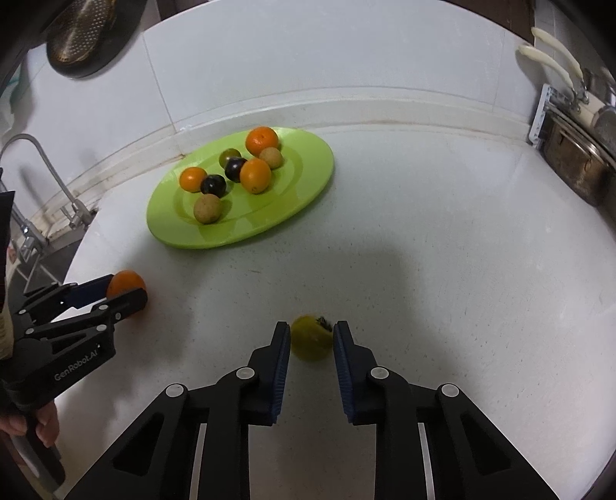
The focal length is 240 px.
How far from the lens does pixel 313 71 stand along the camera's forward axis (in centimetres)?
25.4

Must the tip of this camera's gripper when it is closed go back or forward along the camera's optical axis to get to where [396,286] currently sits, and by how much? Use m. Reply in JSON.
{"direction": "forward", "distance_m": 0.030}

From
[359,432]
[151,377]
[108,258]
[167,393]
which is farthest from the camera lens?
[108,258]

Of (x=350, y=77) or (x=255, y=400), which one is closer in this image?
(x=255, y=400)

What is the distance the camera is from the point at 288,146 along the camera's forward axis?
10.34 inches

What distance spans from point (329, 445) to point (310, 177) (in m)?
0.216

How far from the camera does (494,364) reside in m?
0.115

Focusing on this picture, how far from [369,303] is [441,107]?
361mm

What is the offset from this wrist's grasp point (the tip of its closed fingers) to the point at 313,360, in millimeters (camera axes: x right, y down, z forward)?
(0, 20, 2)

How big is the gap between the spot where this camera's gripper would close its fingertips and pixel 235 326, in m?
0.059

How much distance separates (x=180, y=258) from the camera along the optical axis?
7.65 inches

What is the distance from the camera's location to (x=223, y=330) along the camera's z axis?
0.499 ft

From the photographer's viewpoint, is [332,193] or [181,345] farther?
[332,193]

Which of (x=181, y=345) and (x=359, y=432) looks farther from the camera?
(x=181, y=345)

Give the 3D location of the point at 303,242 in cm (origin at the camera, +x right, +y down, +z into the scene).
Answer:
(-0.6, -1.7, 18.9)

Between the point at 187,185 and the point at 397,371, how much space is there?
26.4 centimetres

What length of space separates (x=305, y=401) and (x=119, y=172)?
0.475 meters

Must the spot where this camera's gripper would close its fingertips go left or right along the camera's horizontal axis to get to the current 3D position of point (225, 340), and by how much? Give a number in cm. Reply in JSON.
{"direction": "left", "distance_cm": 6.0}

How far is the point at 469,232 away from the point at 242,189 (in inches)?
8.97

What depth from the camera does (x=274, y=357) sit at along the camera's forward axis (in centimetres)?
9.0

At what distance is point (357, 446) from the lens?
4.05 inches

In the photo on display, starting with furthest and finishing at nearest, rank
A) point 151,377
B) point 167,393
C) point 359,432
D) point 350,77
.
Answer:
point 350,77 > point 151,377 > point 359,432 > point 167,393

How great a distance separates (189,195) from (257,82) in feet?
0.633

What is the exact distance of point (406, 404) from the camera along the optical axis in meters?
0.061

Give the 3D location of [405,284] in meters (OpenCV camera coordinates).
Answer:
(0.067, 0.014, 0.160)

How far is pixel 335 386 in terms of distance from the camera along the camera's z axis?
0.413ft

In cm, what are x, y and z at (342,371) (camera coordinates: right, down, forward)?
(1.3, 4.4, 8.9)
